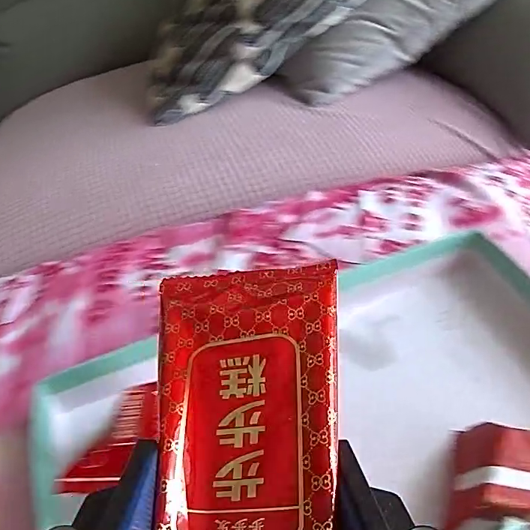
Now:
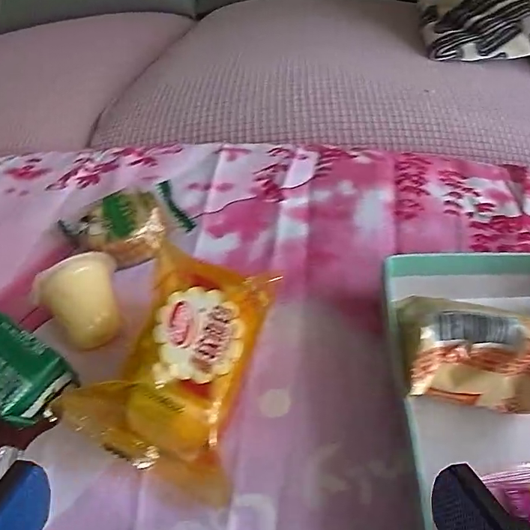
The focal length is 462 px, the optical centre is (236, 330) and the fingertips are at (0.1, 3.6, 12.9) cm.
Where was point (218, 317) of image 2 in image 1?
out of view
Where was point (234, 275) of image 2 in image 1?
out of view
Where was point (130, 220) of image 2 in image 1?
out of view
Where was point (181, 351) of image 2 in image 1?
out of view
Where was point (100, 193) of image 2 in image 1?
out of view
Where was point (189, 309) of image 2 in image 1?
out of view
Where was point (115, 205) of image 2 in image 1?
out of view
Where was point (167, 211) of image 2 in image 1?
out of view
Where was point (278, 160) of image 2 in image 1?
[7, 294]
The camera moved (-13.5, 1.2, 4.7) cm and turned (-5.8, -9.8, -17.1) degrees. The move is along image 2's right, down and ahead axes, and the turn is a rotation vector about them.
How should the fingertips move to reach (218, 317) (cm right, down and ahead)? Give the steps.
In image 1: out of view, so can't triangulate
Depth by eye ≈ 18.0 cm
Right of the camera = (x - centre x) × depth / focal length = (218 - 236) × 18.0 / 462 = -0.7 cm
Down from the camera = (y - centre y) × depth / focal length = (317 - 330) × 18.0 / 462 = -0.5 cm
Offset = (right, down, depth) - fingertips = (-0.7, -0.5, 18.0) - (0.1, 3.6, 12.9) = (-0.8, -4.1, 5.1) cm
Would the fingertips close on that exact spot? no
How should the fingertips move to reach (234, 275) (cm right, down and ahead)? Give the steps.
In image 1: out of view, so can't triangulate
Depth by eye ≈ 19.2 cm
Right of the camera = (x - centre x) × depth / focal length = (234 - 236) × 19.2 / 462 = -0.1 cm
Down from the camera = (y - centre y) × depth / focal length = (275 - 330) × 19.2 / 462 = -2.3 cm
Offset = (right, down, depth) - fingertips = (-0.1, -2.3, 19.2) - (0.1, 3.6, 12.9) = (-0.2, -5.9, 6.3) cm
Would the fingertips close on that exact spot? no
